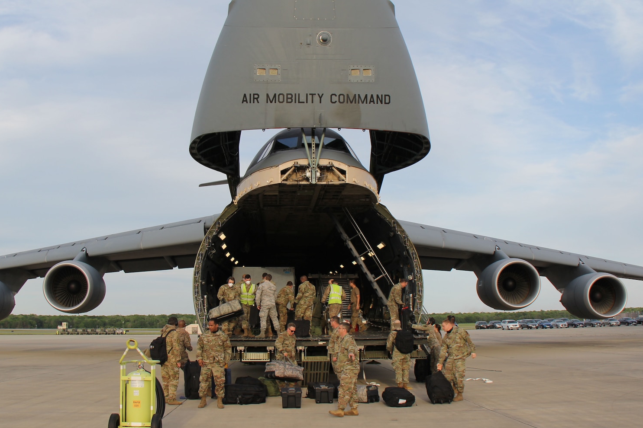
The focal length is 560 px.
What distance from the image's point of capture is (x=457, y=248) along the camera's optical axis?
13562mm

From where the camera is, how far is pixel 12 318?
71.8m

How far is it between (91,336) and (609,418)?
3569 centimetres

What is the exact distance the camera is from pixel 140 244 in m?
13.3

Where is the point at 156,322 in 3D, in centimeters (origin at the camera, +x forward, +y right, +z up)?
(6964, -2061, -1354)

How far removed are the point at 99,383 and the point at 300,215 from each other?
4677 mm

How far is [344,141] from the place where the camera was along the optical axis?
32.2ft

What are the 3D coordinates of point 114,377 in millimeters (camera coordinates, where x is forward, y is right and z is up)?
(10215, -3800, -3000)

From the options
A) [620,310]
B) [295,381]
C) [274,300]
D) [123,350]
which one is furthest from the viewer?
[123,350]

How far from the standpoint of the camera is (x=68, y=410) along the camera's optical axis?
6.68 metres

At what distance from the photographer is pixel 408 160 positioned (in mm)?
9978

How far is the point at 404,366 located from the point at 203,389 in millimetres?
2832

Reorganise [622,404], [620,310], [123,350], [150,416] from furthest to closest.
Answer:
[123,350] > [620,310] > [622,404] > [150,416]

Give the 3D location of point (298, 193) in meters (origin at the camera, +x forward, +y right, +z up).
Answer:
(9.35, -0.38, 0.34)

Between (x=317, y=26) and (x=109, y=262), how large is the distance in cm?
913

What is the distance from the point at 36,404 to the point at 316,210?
18.3 feet

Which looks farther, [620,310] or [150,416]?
[620,310]

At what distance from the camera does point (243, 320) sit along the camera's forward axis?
10.1 meters

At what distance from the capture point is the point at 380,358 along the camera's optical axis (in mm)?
8168

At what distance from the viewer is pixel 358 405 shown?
7.28 m

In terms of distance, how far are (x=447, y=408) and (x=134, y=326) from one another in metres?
68.1

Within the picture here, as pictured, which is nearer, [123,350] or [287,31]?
[287,31]

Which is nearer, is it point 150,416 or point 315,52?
point 150,416
